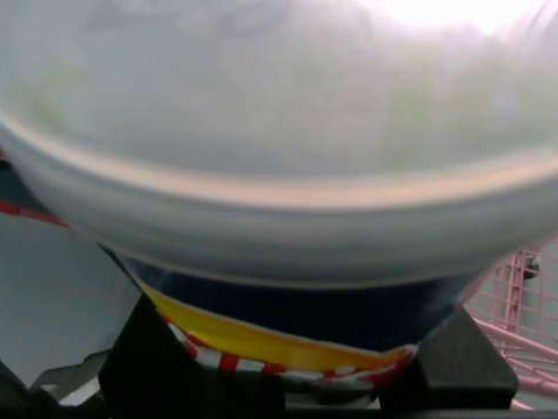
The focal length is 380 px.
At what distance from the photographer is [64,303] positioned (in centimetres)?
105.4

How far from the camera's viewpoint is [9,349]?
1.033 m

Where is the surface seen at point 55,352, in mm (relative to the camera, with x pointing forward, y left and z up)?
(1015, 627, -399)

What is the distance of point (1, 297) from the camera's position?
108.2 cm

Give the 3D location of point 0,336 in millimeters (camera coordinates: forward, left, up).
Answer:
(1046, 814, -372)

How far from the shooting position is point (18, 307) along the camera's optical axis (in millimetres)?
1066

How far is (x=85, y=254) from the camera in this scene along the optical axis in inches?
42.99

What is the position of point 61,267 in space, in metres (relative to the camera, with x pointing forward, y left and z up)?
(1.087, 0.653, -0.172)

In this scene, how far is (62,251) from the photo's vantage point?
43.36 inches

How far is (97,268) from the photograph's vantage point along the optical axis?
1.073 metres

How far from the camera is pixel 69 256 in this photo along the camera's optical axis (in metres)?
1.094

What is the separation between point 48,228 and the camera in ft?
3.711
